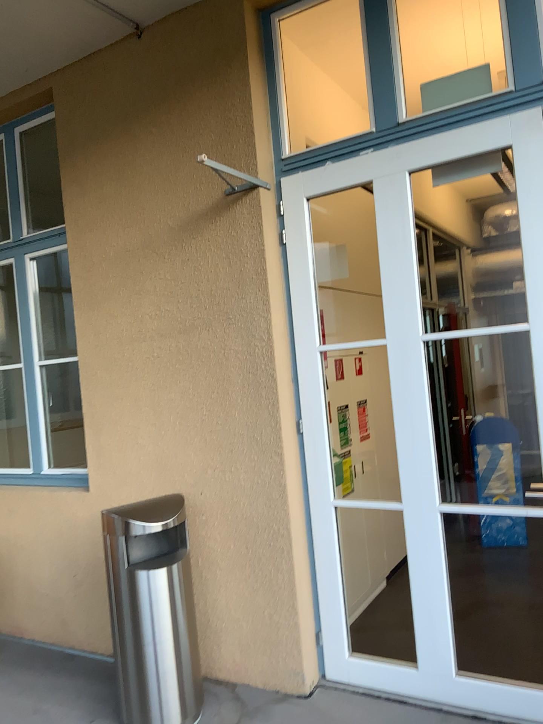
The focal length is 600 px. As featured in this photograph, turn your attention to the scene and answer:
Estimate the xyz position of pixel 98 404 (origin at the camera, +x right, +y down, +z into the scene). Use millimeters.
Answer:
(-1022, 300, 3588)

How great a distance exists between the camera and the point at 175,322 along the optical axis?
330cm

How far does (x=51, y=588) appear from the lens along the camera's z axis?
12.7 feet

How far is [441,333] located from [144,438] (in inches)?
68.8

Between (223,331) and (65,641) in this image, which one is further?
(65,641)

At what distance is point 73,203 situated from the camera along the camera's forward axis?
3662 millimetres

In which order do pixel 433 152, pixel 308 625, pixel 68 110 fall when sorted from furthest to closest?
pixel 68 110
pixel 308 625
pixel 433 152

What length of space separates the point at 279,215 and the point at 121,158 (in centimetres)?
105

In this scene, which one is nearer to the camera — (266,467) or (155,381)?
(266,467)

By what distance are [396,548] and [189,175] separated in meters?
2.87

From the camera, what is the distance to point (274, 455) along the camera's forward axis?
300 centimetres

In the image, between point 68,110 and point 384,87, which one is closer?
point 384,87

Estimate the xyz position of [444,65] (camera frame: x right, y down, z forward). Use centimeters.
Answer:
(110, -183, 381)

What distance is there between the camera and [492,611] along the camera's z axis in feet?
12.5

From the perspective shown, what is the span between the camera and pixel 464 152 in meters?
2.64

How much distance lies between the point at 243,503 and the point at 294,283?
1.16m

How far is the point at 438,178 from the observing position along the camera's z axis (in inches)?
113

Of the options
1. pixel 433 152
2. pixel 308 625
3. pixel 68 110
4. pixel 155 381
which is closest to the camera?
pixel 433 152

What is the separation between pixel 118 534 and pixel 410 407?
4.89 ft

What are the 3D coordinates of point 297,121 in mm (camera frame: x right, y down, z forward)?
(179, -1561, 4039)

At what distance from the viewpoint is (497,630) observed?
136 inches

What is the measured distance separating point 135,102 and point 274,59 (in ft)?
2.74

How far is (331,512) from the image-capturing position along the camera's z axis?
309 centimetres
